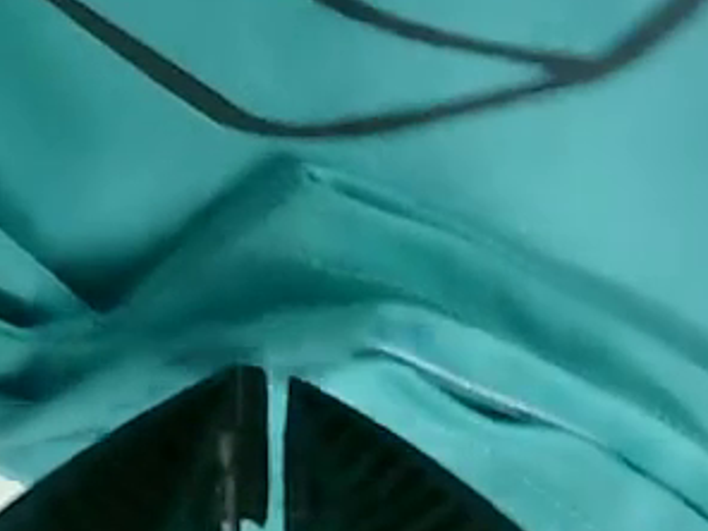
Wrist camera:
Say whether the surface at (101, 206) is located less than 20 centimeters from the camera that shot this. yes
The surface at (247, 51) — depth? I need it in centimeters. 14 centimeters
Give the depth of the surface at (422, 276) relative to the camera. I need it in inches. 6 inches
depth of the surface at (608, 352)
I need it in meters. 0.15 meters
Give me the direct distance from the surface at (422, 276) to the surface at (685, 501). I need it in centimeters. 5 centimeters
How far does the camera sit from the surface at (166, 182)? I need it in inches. 6 inches
